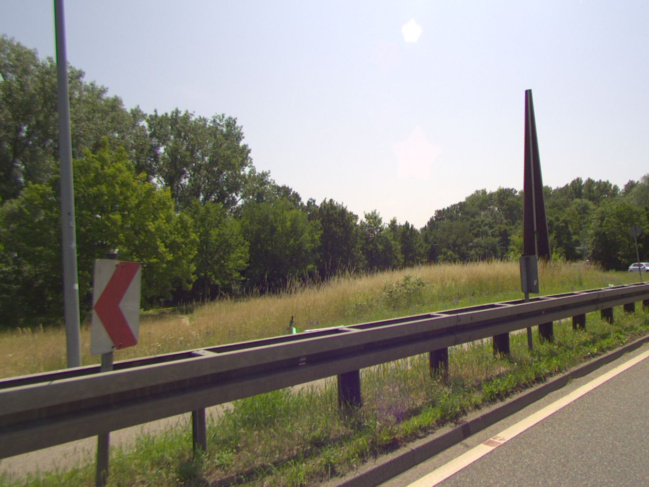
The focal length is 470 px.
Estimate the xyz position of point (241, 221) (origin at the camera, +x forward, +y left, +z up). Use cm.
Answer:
(6188, 1051, 275)

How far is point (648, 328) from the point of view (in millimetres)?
7673

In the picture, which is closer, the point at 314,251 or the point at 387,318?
the point at 387,318

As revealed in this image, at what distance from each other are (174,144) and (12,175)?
64.4 ft

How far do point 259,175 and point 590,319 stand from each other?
7467 centimetres

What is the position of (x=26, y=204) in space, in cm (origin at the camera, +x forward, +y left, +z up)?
(4128, 2450, 311)

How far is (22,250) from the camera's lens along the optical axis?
38.2m

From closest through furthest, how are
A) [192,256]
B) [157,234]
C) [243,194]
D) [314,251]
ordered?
[157,234], [192,256], [314,251], [243,194]

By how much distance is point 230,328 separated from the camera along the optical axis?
11.3m

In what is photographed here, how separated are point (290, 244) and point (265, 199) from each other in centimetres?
2066

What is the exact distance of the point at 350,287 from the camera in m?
14.4

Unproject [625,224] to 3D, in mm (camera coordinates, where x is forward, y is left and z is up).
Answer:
(69346, -47095, 2896)

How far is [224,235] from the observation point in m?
53.2

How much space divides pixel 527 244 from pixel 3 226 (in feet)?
133

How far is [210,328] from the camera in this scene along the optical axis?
10745 mm

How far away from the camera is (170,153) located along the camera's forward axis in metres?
70.4

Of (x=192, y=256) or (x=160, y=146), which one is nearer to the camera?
(x=192, y=256)

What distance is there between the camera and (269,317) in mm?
11198

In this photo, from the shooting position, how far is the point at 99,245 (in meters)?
43.4

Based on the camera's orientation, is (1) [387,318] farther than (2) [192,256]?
No

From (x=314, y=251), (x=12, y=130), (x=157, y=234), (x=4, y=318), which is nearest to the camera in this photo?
(x=4, y=318)

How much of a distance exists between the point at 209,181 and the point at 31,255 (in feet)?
119

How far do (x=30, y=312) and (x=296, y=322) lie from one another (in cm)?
3742
